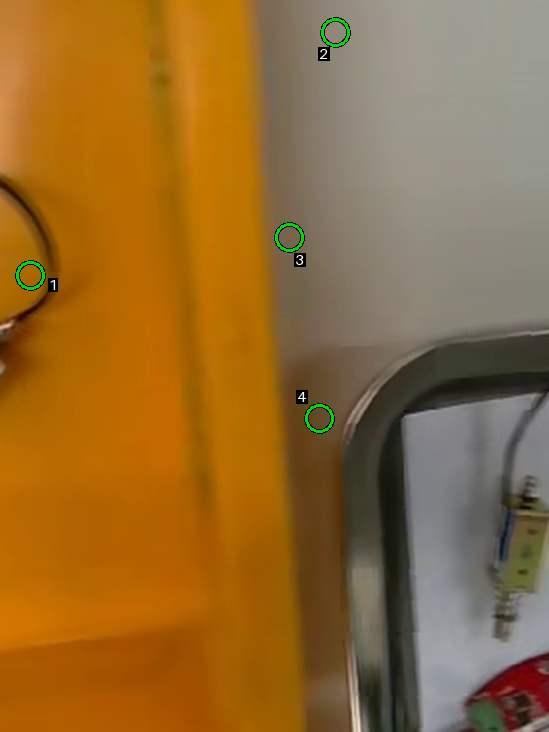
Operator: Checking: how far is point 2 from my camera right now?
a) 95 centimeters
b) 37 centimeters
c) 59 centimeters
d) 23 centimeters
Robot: d) 23 centimeters
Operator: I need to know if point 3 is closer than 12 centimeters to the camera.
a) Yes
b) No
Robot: b) No
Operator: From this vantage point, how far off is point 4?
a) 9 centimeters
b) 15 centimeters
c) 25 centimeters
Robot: c) 25 centimeters
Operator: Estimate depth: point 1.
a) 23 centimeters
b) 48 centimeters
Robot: a) 23 centimeters
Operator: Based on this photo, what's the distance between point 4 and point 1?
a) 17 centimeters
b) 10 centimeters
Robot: b) 10 centimeters
